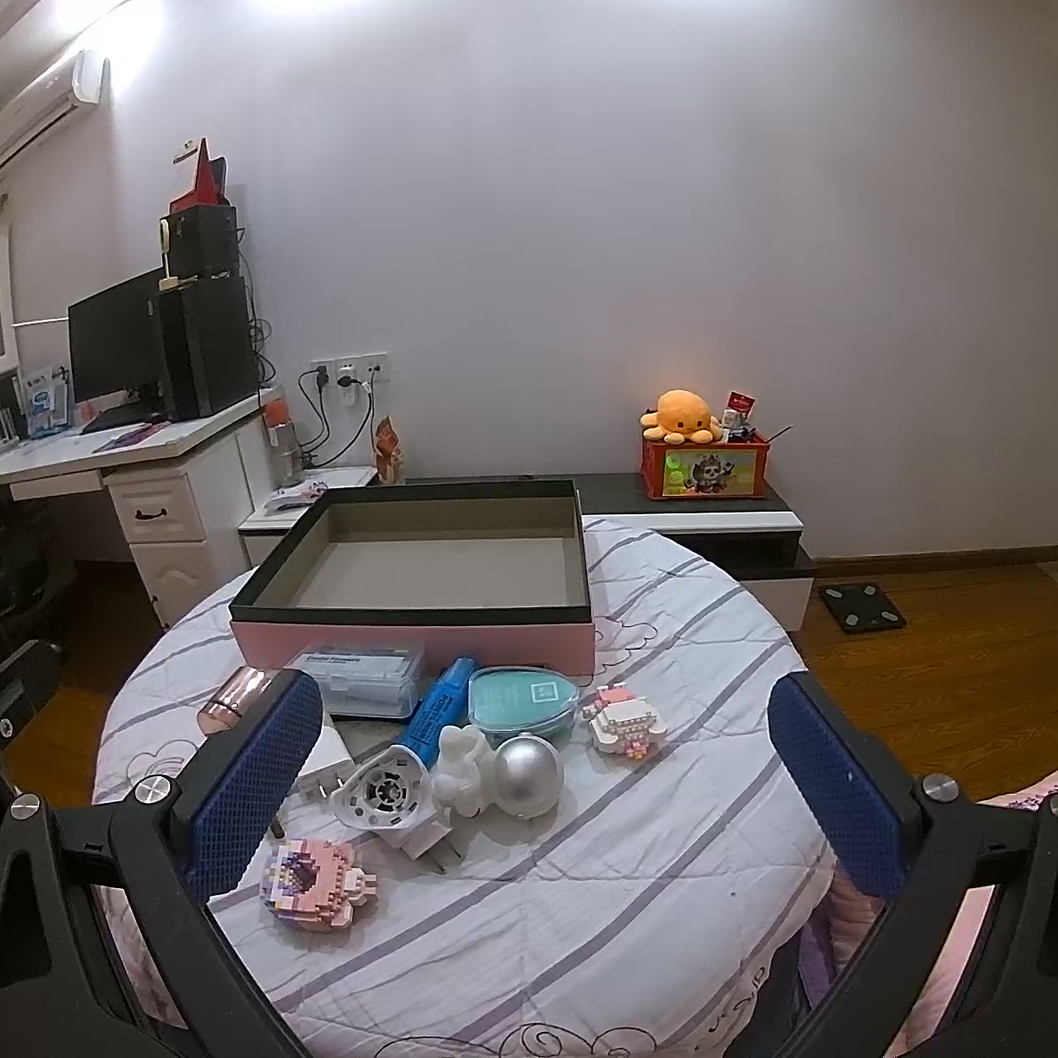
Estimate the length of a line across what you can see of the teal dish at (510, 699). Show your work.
True size: about 6.7 cm
Edge pixels: (468, 706), (577, 706)
Size in pixels = 577 - 468 = 109 px
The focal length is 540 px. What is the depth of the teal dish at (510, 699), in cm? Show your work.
Distance from the camera = focal length * true size / size in pixels = 540 * 6.7 / 109 = 33.2 cm
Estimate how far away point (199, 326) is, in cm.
111.1
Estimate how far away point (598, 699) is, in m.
0.336
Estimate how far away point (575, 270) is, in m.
1.352
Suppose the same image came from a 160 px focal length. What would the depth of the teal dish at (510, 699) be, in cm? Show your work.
Distance from the camera = focal length * true size / size in pixels = 160 * 6.7 / 109 = 9.8 cm
